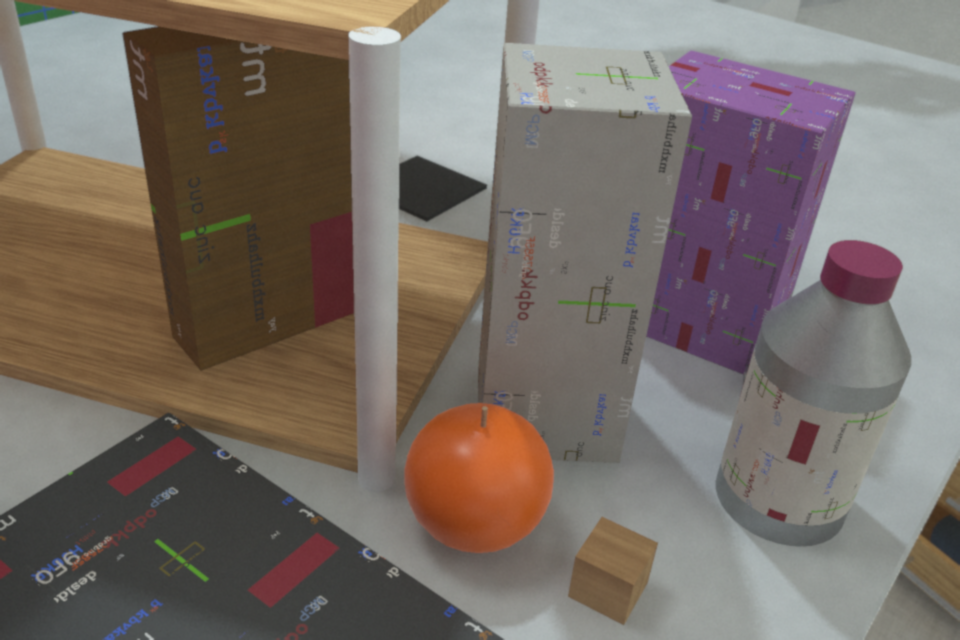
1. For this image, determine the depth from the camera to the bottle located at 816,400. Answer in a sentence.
I'd say 39.4 cm.
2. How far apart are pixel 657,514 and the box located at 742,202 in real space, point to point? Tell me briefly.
Approximately 17.2 cm.
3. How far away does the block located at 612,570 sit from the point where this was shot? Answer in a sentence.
Its depth is about 39.1 cm.
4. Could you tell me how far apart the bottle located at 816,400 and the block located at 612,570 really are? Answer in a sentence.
My estimate is 11.3 cm.
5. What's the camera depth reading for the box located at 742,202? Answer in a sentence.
That's 49.7 cm.
